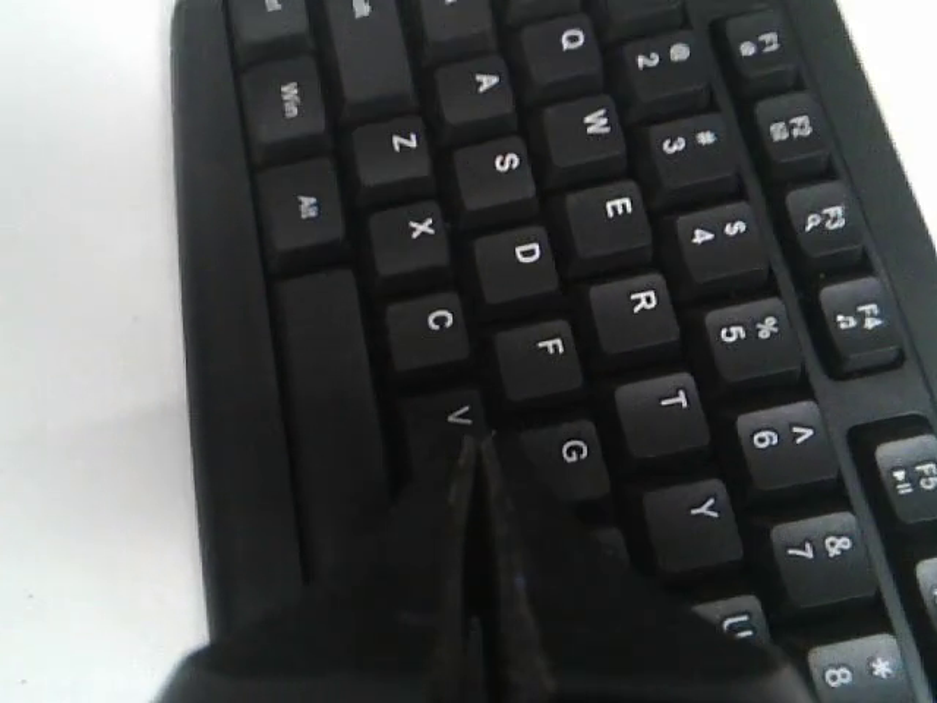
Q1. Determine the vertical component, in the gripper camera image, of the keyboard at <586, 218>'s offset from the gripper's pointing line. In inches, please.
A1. 1.7 in up

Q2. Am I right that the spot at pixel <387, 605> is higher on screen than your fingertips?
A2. no

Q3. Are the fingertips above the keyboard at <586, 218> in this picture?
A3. no

